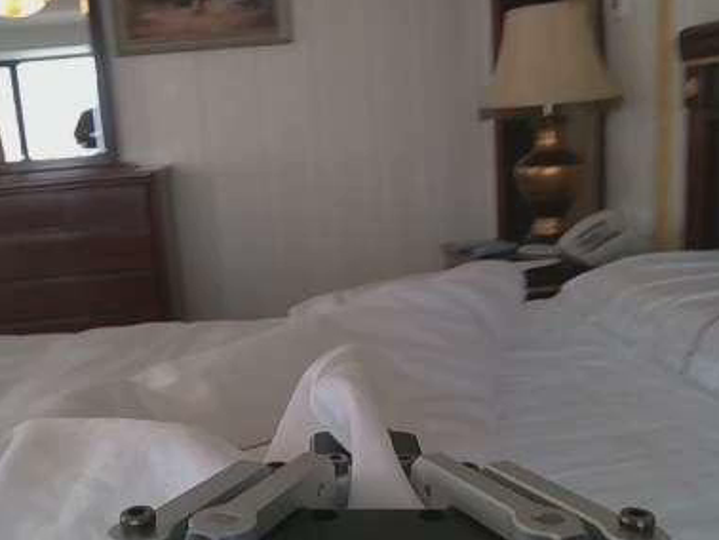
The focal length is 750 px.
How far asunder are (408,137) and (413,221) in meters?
0.40

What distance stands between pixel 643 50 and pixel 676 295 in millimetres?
1055

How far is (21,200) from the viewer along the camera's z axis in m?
2.92

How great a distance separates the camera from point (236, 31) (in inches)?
132.08

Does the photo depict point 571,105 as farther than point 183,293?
No

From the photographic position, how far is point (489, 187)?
3639 millimetres

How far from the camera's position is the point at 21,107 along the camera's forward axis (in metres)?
3.27

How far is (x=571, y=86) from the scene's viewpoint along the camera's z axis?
7.061 ft

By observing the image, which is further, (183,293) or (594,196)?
(183,293)

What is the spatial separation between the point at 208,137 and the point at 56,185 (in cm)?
77.3

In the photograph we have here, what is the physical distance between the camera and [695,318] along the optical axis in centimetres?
128.4

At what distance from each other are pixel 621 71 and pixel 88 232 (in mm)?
2063

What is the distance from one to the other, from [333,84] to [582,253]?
70.70 inches

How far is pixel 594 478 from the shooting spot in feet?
3.08

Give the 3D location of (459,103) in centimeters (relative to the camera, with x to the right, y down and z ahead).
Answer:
(46.9, -78.6, 354.8)

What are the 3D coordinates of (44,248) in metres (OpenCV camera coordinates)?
(-1.279, -0.089, 2.968)

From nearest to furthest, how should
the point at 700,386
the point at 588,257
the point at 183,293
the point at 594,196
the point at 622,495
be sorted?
the point at 622,495
the point at 700,386
the point at 588,257
the point at 594,196
the point at 183,293

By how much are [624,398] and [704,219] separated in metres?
0.86

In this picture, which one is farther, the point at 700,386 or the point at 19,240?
the point at 19,240

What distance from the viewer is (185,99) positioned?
3.39 m

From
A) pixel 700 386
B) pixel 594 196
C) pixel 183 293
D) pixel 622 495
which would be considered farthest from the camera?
pixel 183 293

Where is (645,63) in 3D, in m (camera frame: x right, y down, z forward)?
(0.813, -0.588, 2.153)

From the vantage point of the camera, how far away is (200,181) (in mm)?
3469
